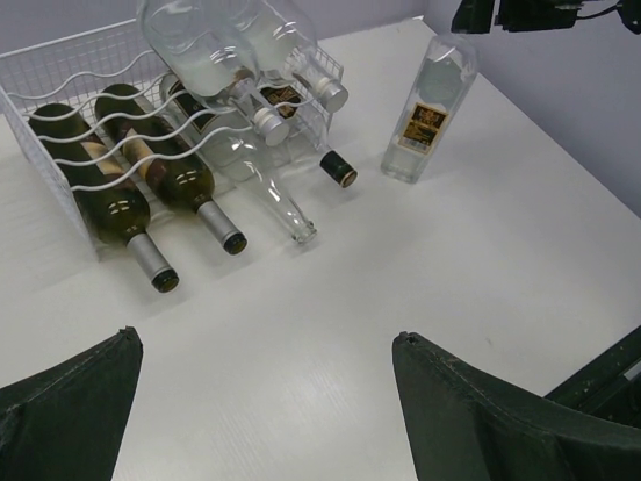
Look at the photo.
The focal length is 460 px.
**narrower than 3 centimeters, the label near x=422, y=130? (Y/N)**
N

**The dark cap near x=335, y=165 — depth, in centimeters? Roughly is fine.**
approximately 61 centimeters

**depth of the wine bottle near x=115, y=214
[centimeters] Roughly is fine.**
approximately 51 centimeters

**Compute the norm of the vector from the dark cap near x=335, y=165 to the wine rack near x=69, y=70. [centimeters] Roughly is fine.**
approximately 38 centimeters

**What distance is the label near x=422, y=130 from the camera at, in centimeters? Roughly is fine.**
approximately 61 centimeters

